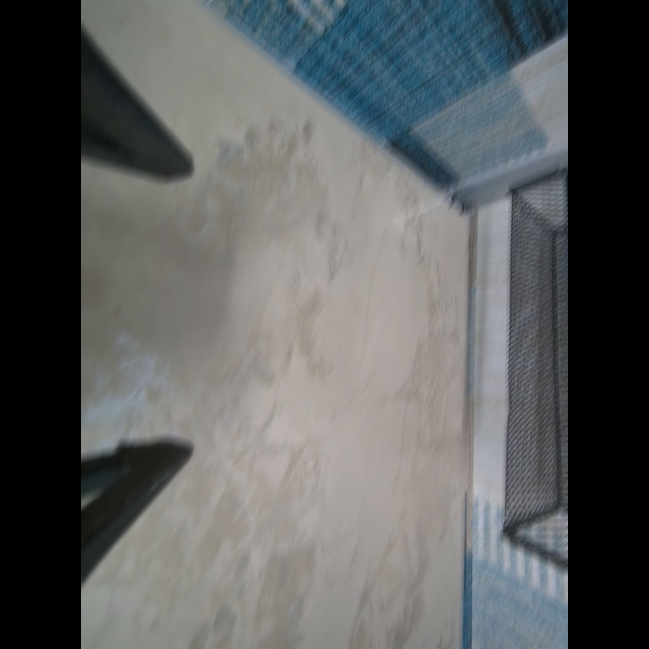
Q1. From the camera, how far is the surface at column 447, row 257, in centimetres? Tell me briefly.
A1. 34.9 centimeters.

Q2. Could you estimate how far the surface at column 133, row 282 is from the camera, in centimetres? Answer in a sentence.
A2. The camera is 14.9 centimeters from the surface at column 133, row 282.

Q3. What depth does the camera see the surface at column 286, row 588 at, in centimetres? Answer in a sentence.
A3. I'd say 20.1 centimeters.

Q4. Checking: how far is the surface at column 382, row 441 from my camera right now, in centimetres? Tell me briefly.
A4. Somewhere near 26.3 centimeters.

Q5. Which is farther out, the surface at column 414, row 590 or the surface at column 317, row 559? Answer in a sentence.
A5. I'd go with the surface at column 414, row 590.

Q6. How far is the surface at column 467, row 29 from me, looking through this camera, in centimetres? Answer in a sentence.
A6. I'd say 21.9 centimeters.

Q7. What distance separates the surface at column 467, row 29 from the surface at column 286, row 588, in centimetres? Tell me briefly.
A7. Roughly 46.5 centimeters.

